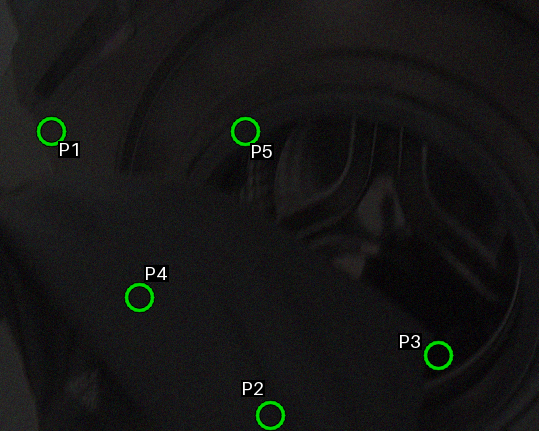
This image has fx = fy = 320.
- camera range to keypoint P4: 3 inches.
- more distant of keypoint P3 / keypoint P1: Keypoint P3.
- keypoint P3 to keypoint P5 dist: 16 inches.
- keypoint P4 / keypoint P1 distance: 14 inches.
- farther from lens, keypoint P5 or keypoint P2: Keypoint P5.
